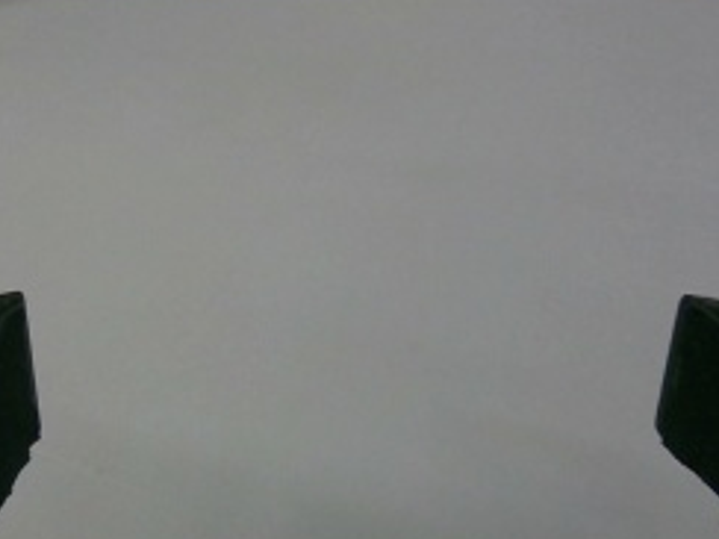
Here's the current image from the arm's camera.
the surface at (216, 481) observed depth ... 15.6 cm
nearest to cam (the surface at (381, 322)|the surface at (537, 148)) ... the surface at (381, 322)
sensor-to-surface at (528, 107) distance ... 28.4 cm
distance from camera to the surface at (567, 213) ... 22.8 cm
